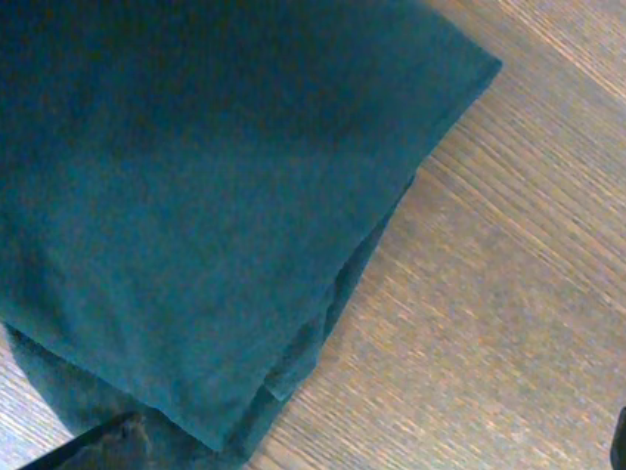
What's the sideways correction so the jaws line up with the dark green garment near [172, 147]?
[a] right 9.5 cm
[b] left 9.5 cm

b

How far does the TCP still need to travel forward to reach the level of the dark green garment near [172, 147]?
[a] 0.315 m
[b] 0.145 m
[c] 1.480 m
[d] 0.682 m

b

